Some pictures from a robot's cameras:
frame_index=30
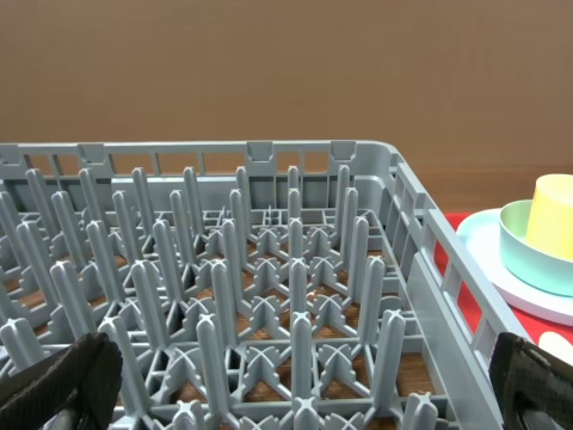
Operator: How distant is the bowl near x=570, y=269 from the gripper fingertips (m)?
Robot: 0.326
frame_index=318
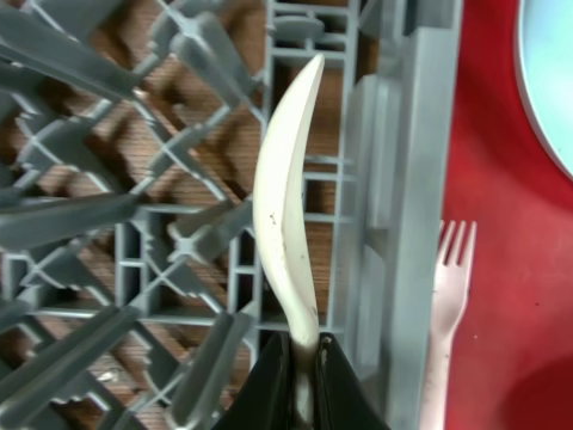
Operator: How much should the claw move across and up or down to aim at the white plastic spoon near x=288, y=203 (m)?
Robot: left 0.003 / up 0.034
